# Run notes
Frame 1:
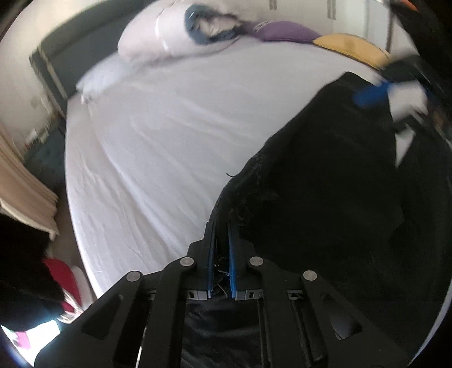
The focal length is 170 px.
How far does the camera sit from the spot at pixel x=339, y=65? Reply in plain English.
The depth is 42.7 centimeters.
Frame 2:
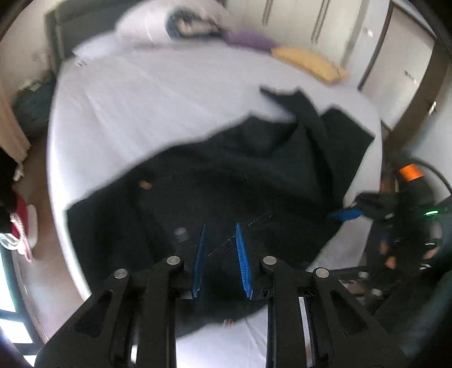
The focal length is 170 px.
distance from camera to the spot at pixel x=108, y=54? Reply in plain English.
The depth is 86.2 centimeters.
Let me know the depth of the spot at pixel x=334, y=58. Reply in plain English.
It's about 147.3 centimeters away.
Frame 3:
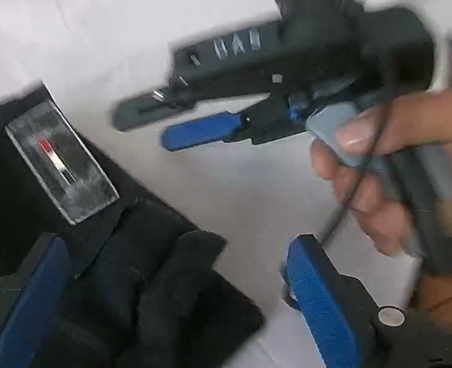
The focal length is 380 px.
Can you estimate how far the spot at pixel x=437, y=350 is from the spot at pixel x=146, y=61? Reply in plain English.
Close to 45.3 centimeters.
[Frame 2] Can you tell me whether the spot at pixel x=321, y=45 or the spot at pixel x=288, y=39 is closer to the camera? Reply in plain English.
The spot at pixel x=321, y=45 is in front.
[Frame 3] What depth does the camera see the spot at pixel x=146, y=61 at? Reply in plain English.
I'd estimate 45.5 centimeters.
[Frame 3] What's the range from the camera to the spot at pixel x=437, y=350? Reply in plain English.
It's 7.3 centimeters away.
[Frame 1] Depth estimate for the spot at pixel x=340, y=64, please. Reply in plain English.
43.3 centimeters from the camera.
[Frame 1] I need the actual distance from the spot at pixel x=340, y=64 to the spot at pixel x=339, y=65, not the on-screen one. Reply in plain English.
Estimated: 2.3 centimeters.
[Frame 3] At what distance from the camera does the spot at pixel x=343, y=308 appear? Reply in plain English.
Maybe 9.0 centimeters.
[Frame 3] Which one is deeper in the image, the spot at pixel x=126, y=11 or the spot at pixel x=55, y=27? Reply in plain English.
The spot at pixel x=126, y=11 is further away.
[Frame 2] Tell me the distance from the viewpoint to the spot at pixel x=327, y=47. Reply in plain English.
It's roughly 143.9 centimeters from the lens.
